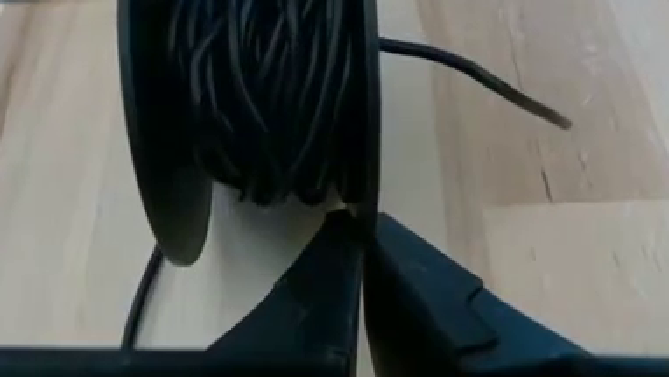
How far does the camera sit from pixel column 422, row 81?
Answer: The camera is 14.4 cm from pixel column 422, row 81.
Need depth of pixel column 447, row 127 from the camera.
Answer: Somewhere near 13.8 cm.
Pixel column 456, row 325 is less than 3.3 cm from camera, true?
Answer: No.
